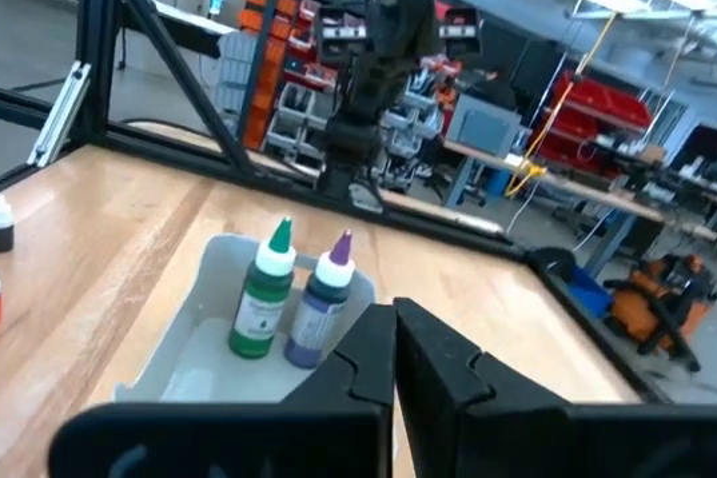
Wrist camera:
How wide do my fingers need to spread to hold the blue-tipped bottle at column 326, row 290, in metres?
0.032 m
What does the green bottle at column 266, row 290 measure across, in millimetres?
33 mm
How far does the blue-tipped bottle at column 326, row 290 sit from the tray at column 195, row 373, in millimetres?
113 mm
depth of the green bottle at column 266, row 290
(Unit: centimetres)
31.5 cm
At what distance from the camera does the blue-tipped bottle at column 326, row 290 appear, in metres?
0.324 m
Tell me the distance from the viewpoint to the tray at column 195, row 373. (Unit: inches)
12.4 in
